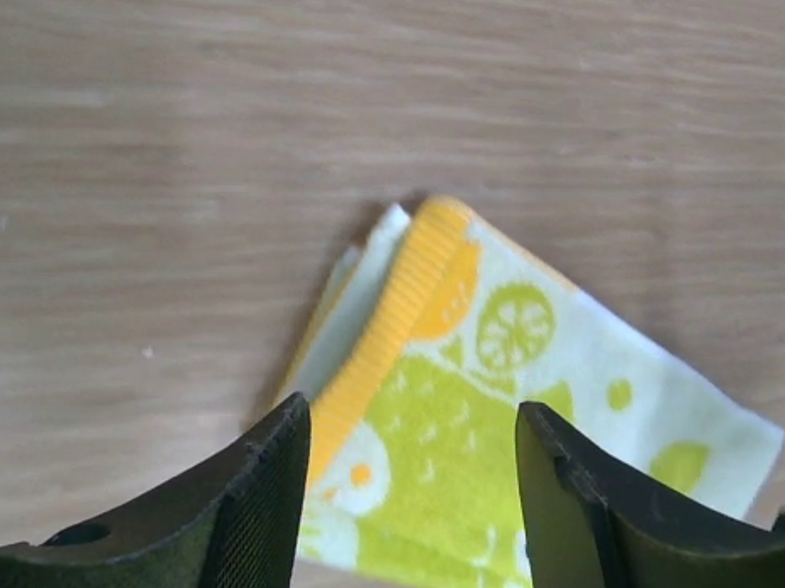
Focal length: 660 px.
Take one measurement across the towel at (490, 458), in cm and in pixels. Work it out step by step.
Physical span ≈ 14.3 cm
Endpoints: (402, 584), (600, 305)
Span in pixels = √((600 - 402)² + (584 - 305)²) = 342 px
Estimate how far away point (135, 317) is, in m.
0.226
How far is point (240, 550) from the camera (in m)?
0.089
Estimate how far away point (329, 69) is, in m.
0.238
